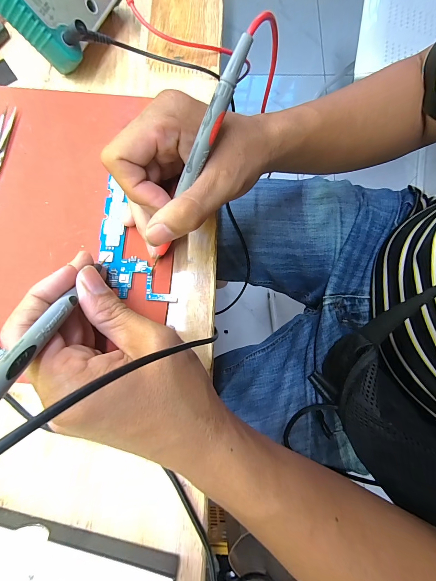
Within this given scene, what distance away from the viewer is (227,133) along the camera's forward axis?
0.16 metres

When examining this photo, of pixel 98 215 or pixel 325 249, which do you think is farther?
pixel 325 249

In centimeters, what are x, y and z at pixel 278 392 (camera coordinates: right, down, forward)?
(8.0, 13.6, 38.3)

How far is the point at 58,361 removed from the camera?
0.391 feet

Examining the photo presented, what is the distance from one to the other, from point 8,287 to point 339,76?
4.469ft

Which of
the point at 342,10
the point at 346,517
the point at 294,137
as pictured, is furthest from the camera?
the point at 342,10

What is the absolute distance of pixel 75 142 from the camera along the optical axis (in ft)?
0.71

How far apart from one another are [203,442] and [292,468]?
0.06 m

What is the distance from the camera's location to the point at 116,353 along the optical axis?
5.62 inches

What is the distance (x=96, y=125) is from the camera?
21.9cm

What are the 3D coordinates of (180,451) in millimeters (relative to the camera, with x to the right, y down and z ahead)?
(-20, 82, 144)

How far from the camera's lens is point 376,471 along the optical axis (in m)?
0.27

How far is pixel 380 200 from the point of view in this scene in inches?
14.83

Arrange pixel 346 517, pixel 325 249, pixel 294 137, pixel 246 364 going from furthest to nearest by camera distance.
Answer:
pixel 246 364 > pixel 325 249 > pixel 294 137 > pixel 346 517

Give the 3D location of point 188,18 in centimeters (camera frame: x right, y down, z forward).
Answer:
(-3.0, -27.8, 25.3)

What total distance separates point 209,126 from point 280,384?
0.34 metres

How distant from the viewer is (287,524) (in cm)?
15.5

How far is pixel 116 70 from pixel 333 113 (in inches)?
8.09

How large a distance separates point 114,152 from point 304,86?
4.221 feet

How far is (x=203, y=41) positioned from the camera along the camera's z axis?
0.825ft

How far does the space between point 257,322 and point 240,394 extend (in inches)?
21.47

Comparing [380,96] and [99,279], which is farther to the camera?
[380,96]

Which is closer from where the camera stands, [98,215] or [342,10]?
[98,215]
